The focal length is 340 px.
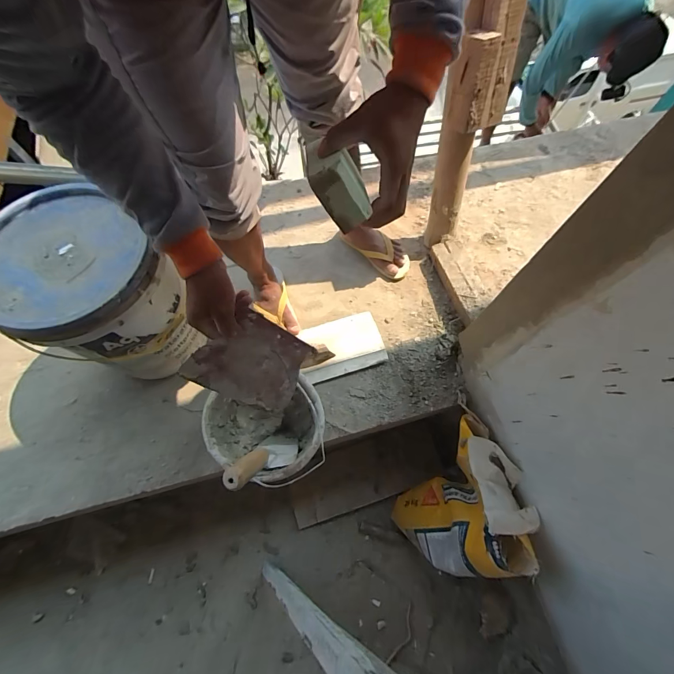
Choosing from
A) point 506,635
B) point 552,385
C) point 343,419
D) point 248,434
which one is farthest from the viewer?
point 506,635

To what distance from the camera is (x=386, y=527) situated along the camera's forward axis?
1.054 meters

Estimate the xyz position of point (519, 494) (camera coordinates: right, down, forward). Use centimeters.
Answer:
(40.1, 34.8, 73.9)

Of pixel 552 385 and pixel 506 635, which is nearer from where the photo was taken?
pixel 552 385

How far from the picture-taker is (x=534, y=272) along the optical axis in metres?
0.527

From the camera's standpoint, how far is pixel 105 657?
0.999 m

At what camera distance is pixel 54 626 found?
0.983 meters

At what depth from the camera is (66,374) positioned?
89.3 cm

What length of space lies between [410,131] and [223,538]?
1187 millimetres

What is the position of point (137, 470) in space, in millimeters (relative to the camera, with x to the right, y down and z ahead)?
(-482, 321, 810)

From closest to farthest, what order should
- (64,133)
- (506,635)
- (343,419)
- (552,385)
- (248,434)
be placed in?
1. (64,133)
2. (552,385)
3. (248,434)
4. (343,419)
5. (506,635)

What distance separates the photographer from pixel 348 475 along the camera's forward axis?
1.108 metres

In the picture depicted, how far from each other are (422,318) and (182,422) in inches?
27.67

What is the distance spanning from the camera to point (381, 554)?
1032 millimetres

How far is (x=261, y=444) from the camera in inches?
30.02

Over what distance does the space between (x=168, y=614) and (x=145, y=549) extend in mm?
197

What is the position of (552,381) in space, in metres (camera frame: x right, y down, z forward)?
(0.357, 0.073, 0.555)

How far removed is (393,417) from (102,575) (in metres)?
1.045

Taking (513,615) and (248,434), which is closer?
(248,434)

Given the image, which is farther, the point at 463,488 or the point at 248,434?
the point at 463,488

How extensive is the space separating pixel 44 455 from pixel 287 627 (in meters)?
0.837

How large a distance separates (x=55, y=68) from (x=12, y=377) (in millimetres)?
951

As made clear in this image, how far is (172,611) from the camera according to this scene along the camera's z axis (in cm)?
100.2
